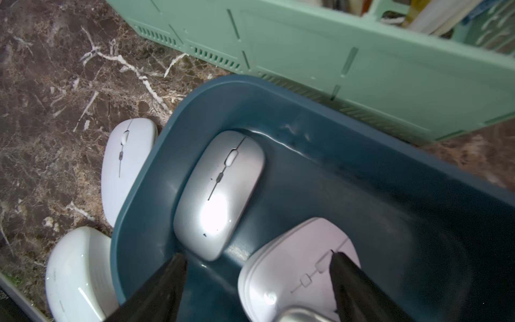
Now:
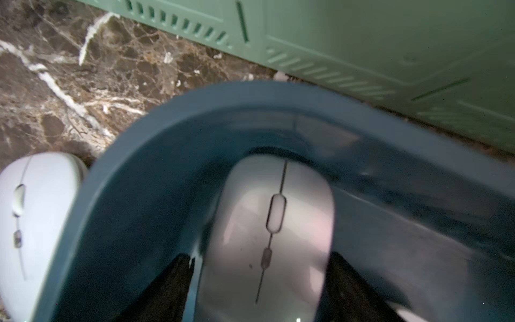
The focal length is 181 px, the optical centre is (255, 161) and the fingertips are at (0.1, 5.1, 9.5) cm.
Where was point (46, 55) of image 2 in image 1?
[149, 72]
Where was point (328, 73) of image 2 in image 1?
[289, 86]
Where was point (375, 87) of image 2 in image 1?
[312, 93]
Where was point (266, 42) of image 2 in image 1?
[257, 69]
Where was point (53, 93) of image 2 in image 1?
[148, 90]
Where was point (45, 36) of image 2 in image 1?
[150, 63]
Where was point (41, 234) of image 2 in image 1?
[132, 155]
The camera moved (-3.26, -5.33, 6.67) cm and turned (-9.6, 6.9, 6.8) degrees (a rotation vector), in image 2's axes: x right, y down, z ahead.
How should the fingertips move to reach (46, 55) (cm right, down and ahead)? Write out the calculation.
Match in image 1: (149, 72)
Lens distortion: small
Without the rotation = (149, 72) rotated by (9.6, -6.9, -6.8) degrees = (89, 38)
Disparity in x = 89 - 46 = 43 px
Pixels from centre = 89 - 255 = -166 px
Depth = (focal length × move right - pixels from centre × move ahead) / disparity = (181 × (-3.26) - (-166) × 6.67) / 43 = (-590.06 - (-1107.22)) / 43 = 517.16 / 43 = 12.0 cm
Right of the camera ≈ -13.9 cm
Down from the camera ≈ -6.5 cm
Offset = (right, down, depth) - fingertips = (-13.9, -6.5, 12.0) - (0.1, 5.1, 9.5) = (-14.0, -11.6, 2.5) cm
Between the fingers? no
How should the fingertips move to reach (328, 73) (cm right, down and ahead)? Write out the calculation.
Match in image 1: (289, 86)
Lens distortion: small
Without the rotation = (289, 86) rotated by (9.6, -6.9, -6.8) degrees = (257, 46)
Disparity in x = 257 - 328 = -71 px
Pixels from centre = 257 - 255 = 2 px
Depth = (focal length × move right - pixels from centre × move ahead) / disparity = (181 × (-3.26) - 2 × 6.67) / (-71) = (-590.06 - 13.34) / (-71) = -603.4 / (-71) = 8.5 cm
Right of the camera ≈ 3.5 cm
Down from the camera ≈ -3.9 cm
Offset = (right, down, depth) - fingertips = (3.5, -3.9, 8.5) - (0.1, 5.1, 9.5) = (3.4, -9.0, -1.0) cm
Between the fingers? no
